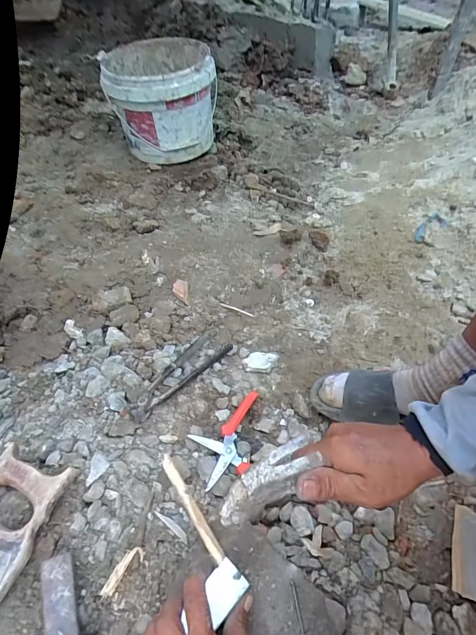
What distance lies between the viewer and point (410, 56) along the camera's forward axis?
1.61 meters

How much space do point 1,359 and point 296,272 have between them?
0.64 m

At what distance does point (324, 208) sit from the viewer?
102.7cm

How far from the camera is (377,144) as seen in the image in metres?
1.24

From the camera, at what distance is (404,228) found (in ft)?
2.93

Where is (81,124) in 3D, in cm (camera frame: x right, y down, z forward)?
(-52.6, -64.9, 126.0)

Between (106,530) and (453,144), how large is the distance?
4.246ft

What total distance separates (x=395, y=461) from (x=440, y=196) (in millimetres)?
843

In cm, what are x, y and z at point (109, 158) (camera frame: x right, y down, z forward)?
(-39.6, -48.9, 114.9)

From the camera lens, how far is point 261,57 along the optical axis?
4.737 ft

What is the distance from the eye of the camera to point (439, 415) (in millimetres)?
333

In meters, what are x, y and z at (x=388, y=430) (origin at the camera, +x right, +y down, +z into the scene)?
(0.139, 0.105, 0.346)

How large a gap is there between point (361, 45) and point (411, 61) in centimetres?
29.8

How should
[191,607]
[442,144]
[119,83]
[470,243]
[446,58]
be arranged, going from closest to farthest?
[191,607] < [470,243] < [119,83] < [442,144] < [446,58]

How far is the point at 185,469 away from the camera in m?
0.53

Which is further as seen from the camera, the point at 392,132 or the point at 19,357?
the point at 392,132

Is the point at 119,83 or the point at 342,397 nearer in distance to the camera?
the point at 342,397

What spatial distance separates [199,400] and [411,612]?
0.39 meters

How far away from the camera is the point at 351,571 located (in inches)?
18.87

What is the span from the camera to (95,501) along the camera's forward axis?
47.6cm

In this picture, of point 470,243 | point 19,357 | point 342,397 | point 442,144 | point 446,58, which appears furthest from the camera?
point 446,58

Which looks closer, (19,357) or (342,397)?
(342,397)

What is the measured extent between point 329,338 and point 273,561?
0.42 meters
